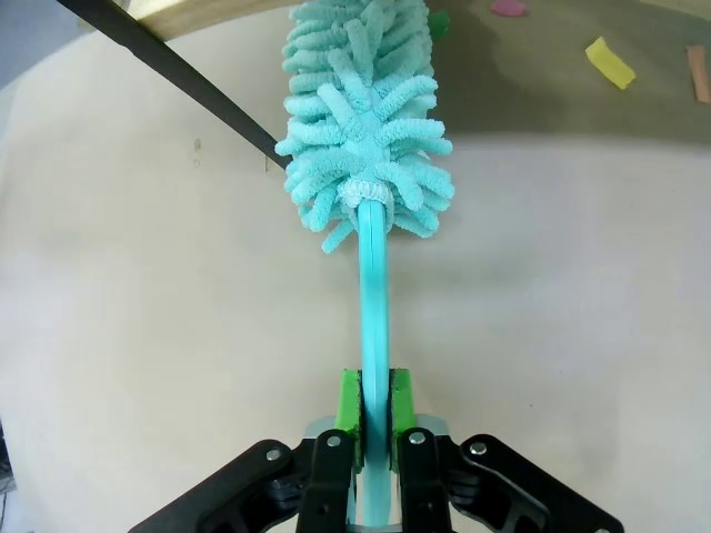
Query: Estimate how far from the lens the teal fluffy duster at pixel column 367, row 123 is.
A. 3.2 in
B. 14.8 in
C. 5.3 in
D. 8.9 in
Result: C.
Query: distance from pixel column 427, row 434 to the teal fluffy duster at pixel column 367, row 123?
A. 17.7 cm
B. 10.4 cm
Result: B.
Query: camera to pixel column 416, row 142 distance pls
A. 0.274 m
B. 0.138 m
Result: B.
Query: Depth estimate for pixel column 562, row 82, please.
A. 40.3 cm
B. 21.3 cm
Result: B.
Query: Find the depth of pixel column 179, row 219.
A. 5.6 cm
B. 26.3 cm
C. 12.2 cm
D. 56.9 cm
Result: B.
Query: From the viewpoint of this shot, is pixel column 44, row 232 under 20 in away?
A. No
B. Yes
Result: B.
